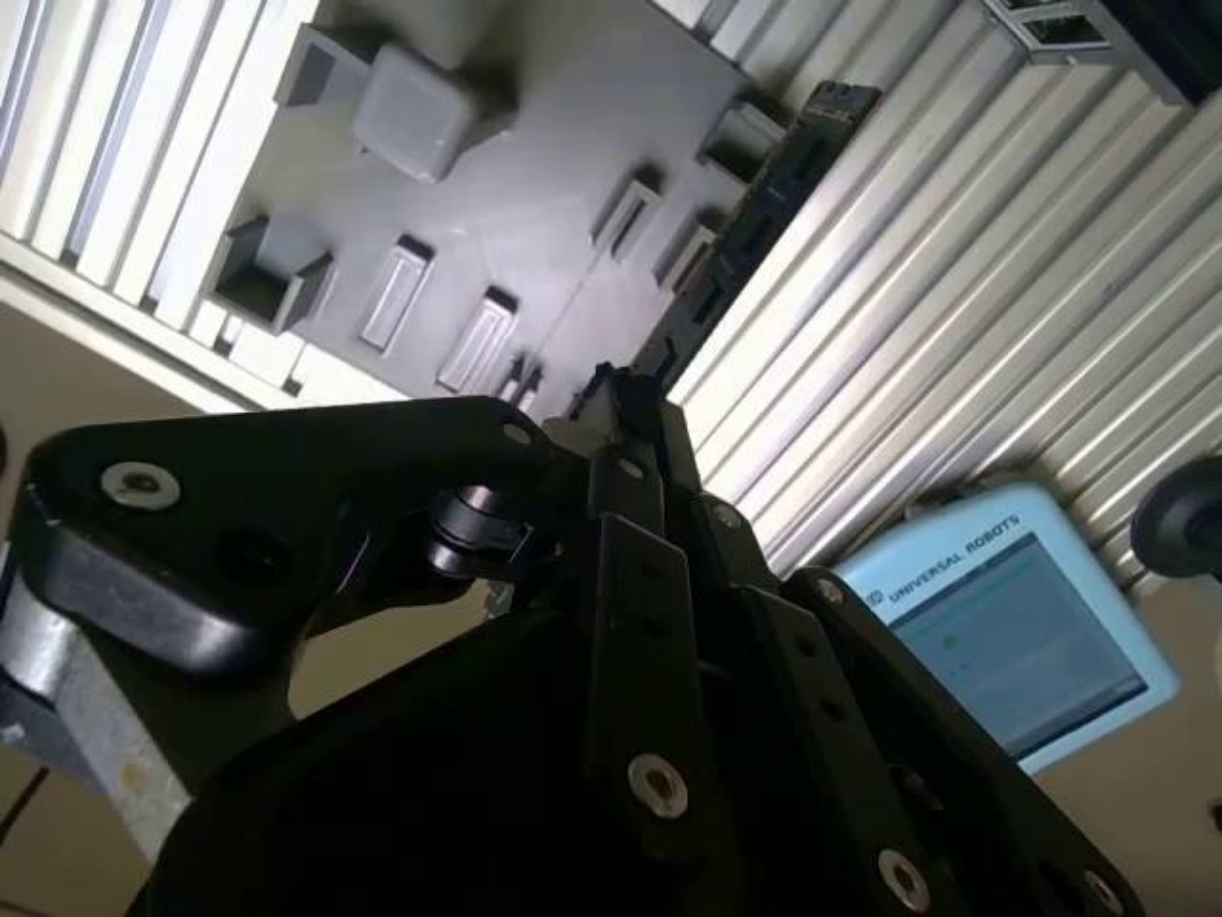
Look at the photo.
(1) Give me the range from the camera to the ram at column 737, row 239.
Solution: It's about 155 mm away.
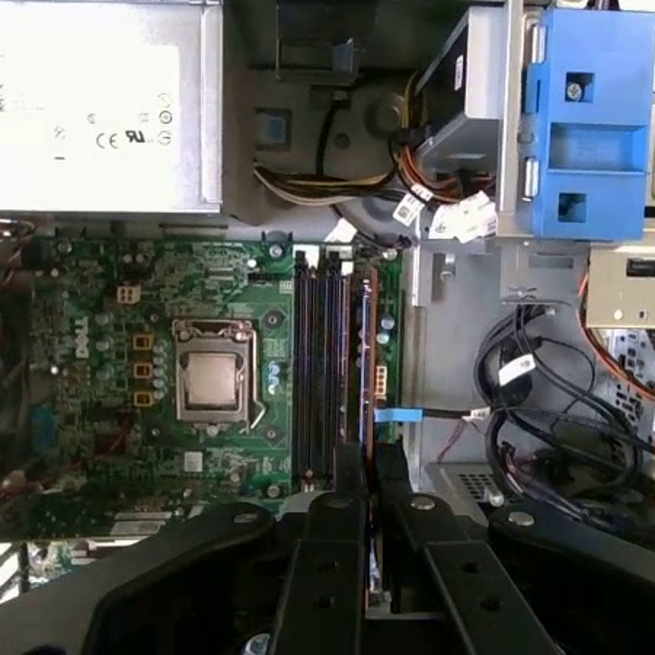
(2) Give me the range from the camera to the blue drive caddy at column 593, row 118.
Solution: It's about 209 mm away.
